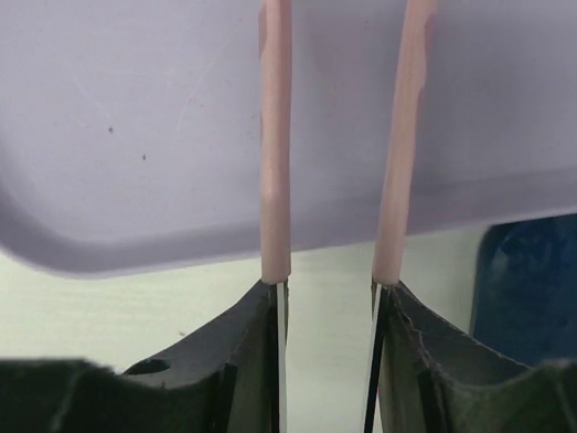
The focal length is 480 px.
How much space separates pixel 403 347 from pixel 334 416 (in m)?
0.14

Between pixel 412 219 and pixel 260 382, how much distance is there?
84 mm

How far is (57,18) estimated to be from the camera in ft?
0.45

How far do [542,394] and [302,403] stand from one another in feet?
0.62

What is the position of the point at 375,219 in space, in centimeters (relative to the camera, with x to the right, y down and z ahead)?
(3.0, 0.1, 16.1)

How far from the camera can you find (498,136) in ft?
0.48

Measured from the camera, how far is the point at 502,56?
5.36 inches

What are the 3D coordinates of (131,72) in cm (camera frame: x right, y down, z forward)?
(-4.5, -4.2, 14.3)

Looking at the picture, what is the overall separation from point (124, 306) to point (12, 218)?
0.161 ft

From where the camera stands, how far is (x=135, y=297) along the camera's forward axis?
0.608 feet

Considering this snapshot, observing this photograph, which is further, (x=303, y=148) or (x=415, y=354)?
(x=303, y=148)

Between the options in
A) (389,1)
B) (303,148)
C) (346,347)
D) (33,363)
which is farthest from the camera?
(346,347)

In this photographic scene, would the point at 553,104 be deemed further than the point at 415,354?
Yes

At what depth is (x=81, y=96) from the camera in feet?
0.48

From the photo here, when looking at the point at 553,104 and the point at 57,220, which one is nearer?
the point at 553,104

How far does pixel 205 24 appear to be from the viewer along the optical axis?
0.447 ft

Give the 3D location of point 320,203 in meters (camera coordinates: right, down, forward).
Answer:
(0.011, -0.004, 0.160)

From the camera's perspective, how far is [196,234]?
16.7 cm

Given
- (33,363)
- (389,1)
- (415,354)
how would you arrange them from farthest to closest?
1. (389,1)
2. (415,354)
3. (33,363)

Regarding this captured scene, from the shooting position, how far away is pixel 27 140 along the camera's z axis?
0.507ft

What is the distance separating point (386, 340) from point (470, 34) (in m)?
0.09

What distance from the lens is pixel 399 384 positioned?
0.289 ft

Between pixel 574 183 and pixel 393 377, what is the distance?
4.04 inches
